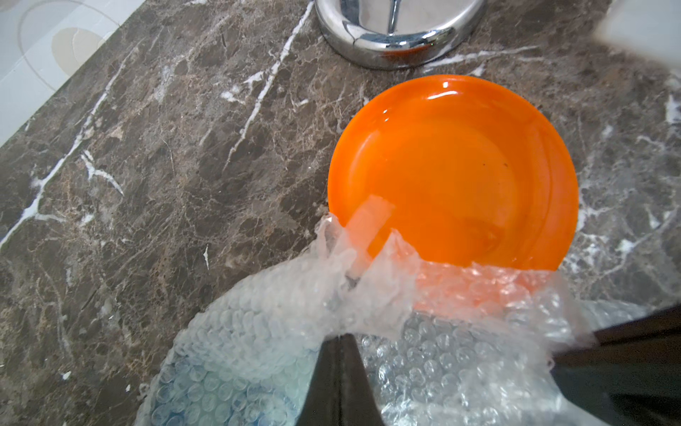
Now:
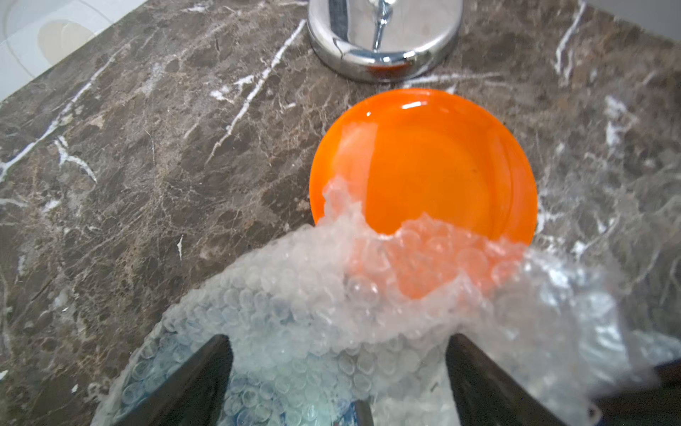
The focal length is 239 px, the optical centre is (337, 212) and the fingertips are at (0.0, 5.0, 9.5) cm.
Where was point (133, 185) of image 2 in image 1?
[157, 196]
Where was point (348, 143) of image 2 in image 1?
[366, 145]
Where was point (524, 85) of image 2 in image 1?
[565, 58]
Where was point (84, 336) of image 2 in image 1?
[130, 341]
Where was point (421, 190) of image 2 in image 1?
[446, 189]
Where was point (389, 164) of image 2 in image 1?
[410, 164]
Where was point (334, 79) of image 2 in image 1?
[347, 68]
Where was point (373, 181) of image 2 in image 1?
[393, 183]
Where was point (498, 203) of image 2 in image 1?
[533, 201]
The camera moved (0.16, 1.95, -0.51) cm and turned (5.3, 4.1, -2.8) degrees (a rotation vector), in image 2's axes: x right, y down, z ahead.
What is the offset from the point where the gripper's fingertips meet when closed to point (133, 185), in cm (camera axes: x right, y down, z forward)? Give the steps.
Match in image 1: (157, 196)
Lens distortion: small
Without the rotation = (157, 196) rotated by (-5.3, -4.1, 2.8) degrees = (130, 208)
Shift in y = 208 − 185 = 23 px
Pixels from centre = 208 − 212 = -4 px
Depth = (focal length × move down − pixels from centre × move ahead) ÷ shift = (239 × 1.95 − (-4) × (-0.51)) ÷ 23 = (466.05 − 2.04) ÷ 23 = 464.01 ÷ 23 = 20.2 cm
Right of the camera = (x − centre x) × depth ÷ focal length = (133 − 337) × 20.2 ÷ 239 = -17.2 cm
Down from the camera = (y − centre y) × depth ÷ focal length = (185 − 212) × 20.2 ÷ 239 = -2.3 cm
Offset = (right, down, depth) − fingertips = (-17.2, -2.3, 20.2) − (0.0, 5.0, 9.5) = (-17.2, -7.3, 10.7) cm
Between the fingers? no
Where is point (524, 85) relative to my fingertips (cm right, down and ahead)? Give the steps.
Match in image 1: (565, 58)
Lens distortion: small
Without the rotation = (565, 58) rotated by (-5.3, -4.1, 2.8) degrees = (530, 105)
Shift in y = 105 − 85 = 20 px
Pixels from centre = 105 − 212 = -107 px
Depth = (focal length × move down − pixels from centre × move ahead) ÷ shift = (239 × 1.95 − (-107) × (-0.51)) ÷ 20 = (466.05 − 54.57) ÷ 20 = 411.48 ÷ 20 = 20.6 cm
Right of the camera ≈ 16.2 cm
Down from the camera ≈ -10.3 cm
Offset = (right, down, depth) − fingertips = (16.2, -10.3, 20.6) − (0.0, 5.0, 9.5) = (16.2, -15.3, 11.1) cm
Between the fingers? no
